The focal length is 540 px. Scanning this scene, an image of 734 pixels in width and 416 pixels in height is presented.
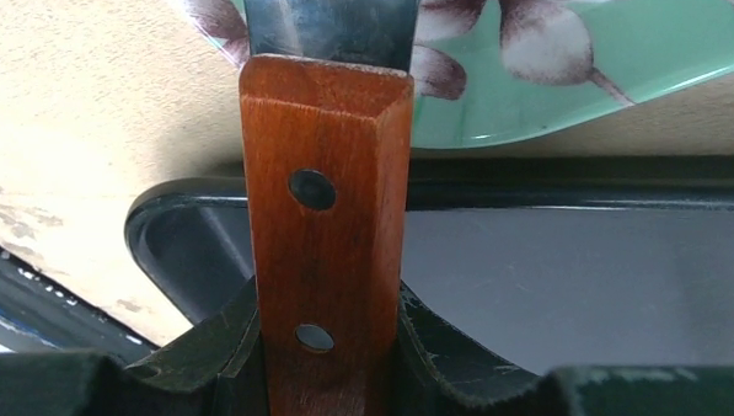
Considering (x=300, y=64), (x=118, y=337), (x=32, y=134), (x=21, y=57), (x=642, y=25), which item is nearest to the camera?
(x=300, y=64)

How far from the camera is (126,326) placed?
287mm

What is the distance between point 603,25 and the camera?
0.334ft

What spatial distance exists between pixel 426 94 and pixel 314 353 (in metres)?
0.06

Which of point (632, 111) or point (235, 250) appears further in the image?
point (235, 250)

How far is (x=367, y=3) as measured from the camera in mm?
70

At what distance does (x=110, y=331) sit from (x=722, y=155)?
0.946 feet

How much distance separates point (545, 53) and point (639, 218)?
0.06 metres

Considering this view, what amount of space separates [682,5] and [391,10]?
60 mm

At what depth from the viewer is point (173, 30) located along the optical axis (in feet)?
0.40

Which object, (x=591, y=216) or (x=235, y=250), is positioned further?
(x=235, y=250)

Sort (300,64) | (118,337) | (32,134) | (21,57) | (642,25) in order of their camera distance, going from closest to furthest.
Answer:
(300,64) < (642,25) < (21,57) < (32,134) < (118,337)

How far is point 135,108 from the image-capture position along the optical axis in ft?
0.48

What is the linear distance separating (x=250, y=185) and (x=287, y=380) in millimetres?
42

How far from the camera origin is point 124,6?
0.12 metres

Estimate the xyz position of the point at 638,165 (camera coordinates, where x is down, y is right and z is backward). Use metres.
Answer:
(-0.010, 0.063, -0.127)

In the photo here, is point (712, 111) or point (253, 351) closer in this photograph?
point (253, 351)

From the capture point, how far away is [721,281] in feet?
0.53

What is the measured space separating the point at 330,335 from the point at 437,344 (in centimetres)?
1.8

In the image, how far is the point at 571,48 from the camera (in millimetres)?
106

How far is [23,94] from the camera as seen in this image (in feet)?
0.48

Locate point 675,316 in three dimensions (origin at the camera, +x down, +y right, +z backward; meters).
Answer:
(0.036, 0.102, -0.182)

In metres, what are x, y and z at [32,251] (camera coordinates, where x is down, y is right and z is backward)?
(0.020, -0.151, -0.232)
